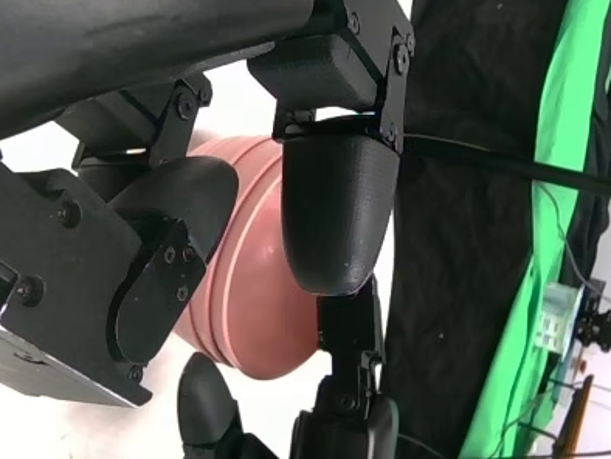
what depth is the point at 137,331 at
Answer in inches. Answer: Roughly 4.1 in.
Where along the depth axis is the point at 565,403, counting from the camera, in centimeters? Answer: Depth: 163.9 cm.
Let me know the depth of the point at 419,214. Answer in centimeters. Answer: Depth: 93.8 cm.
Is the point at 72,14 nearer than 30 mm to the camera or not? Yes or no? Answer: No.
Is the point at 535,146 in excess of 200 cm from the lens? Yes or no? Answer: No.
